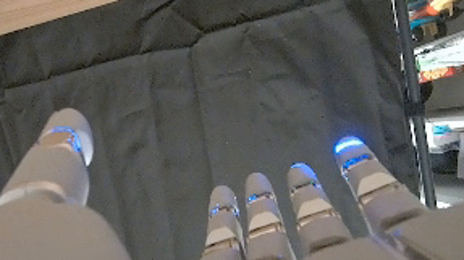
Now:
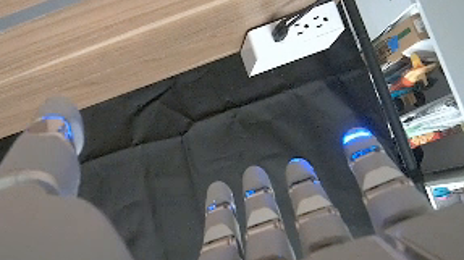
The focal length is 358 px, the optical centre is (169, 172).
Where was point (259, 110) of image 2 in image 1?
[272, 27]
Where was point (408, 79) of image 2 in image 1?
[433, 7]
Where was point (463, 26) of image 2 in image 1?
out of view
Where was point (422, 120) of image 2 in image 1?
[439, 53]
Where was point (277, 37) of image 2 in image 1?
out of view
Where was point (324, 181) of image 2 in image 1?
[326, 106]
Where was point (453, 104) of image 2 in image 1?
out of view
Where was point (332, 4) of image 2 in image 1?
out of view
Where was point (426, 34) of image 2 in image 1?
out of view
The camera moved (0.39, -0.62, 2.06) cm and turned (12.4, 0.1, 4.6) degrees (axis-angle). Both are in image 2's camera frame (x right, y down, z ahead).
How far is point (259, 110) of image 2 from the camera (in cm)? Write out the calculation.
Match in image 1: (272, 27)
Lens distortion: small, but non-square pixels can throw off triangulation
Depth ≈ 68.2 cm
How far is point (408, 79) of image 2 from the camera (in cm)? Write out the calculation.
Match in image 1: (433, 7)
Lens distortion: small, but non-square pixels can throw off triangulation
Depth ≈ 153.6 cm
